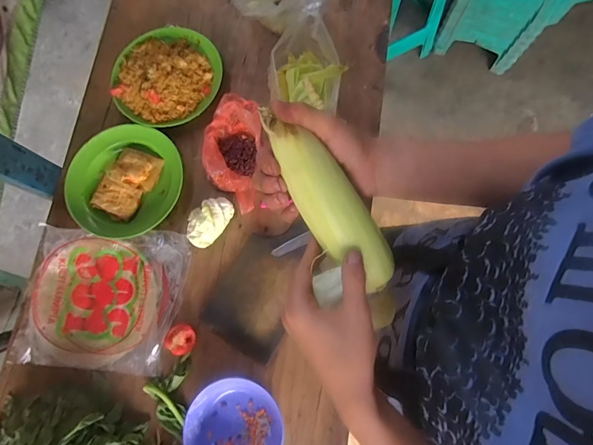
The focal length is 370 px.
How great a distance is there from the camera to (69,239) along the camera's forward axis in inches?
26.67

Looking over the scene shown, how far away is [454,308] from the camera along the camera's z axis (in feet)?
0.98

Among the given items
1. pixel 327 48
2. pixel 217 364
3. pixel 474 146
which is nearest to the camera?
pixel 474 146

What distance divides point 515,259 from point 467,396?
0.318 feet

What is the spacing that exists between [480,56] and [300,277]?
185.0 centimetres

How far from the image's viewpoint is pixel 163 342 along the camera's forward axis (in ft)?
2.01

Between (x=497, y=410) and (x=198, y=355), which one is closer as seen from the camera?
(x=497, y=410)

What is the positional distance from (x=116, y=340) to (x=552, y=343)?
0.64 meters

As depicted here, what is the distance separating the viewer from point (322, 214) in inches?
12.85

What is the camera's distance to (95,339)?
64.4 centimetres

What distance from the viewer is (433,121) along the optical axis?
1748mm

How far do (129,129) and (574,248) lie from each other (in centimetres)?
72.2

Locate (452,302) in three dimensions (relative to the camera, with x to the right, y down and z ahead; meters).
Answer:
(0.130, 0.067, 0.307)

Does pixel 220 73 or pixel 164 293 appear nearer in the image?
pixel 164 293

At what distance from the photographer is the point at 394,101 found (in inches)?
67.46

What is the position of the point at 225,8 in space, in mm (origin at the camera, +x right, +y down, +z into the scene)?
(-157, -474, 817)

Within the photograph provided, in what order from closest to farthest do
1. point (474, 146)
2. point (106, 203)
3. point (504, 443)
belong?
point (504, 443) → point (474, 146) → point (106, 203)

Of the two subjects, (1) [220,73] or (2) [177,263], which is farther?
(1) [220,73]

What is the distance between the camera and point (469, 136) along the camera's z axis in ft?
5.92

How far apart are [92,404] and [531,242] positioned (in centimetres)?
68.9

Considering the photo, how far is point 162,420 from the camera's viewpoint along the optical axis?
0.60m

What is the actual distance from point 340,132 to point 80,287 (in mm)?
584

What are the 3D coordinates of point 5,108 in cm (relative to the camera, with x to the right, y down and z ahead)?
(-74.5, -29.0, 94.2)
